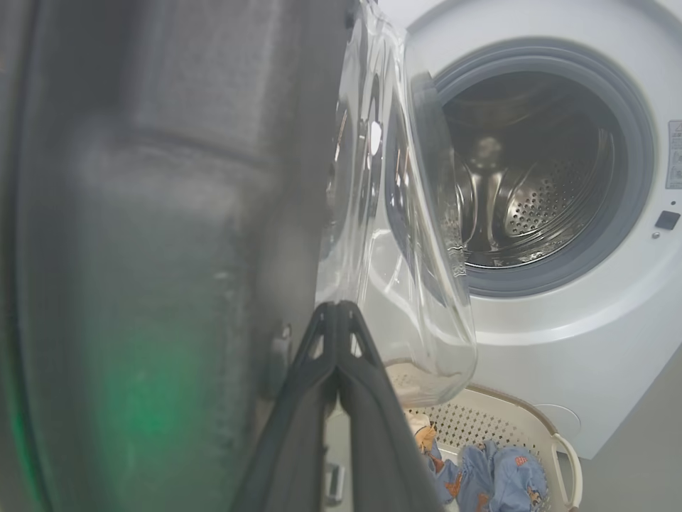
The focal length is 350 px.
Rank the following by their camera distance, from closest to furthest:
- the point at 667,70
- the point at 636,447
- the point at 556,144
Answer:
the point at 667,70 → the point at 556,144 → the point at 636,447

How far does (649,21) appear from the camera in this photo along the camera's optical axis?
1.064 feet

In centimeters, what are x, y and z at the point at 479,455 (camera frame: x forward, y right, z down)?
(56.1, 22.1, 31.9)

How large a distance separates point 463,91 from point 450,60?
39mm

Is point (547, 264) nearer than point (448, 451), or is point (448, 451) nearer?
point (547, 264)

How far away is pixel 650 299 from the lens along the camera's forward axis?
439 millimetres

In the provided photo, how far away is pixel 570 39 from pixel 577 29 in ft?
0.036

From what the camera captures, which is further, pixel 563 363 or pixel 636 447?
pixel 636 447

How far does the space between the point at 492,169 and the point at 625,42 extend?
7.44 inches

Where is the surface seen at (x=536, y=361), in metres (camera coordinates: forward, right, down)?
(0.528, 0.296, 0.160)

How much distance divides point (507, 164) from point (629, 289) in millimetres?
228

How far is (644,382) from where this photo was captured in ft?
1.611

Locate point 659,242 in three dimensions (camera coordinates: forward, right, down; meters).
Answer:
(0.419, 0.394, -0.017)

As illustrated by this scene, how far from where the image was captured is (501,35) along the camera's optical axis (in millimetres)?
368

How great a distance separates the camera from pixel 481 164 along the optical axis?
18.70 inches

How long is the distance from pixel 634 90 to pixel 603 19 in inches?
3.26

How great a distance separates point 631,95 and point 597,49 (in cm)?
6.5

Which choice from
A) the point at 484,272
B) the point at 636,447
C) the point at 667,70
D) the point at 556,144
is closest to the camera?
the point at 667,70

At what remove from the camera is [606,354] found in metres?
0.492

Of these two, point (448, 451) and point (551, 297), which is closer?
point (551, 297)

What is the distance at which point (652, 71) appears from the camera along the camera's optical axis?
1.137ft

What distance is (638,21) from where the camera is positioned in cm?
32.8

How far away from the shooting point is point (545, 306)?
1.651ft
